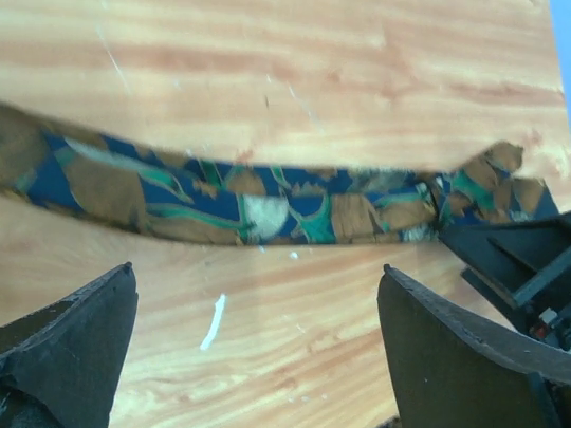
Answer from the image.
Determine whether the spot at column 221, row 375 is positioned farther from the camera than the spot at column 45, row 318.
yes
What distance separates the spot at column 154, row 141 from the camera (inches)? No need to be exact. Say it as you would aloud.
ten inches
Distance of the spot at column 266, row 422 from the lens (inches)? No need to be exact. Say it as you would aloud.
eleven inches
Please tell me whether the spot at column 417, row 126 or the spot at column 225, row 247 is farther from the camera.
the spot at column 417, row 126
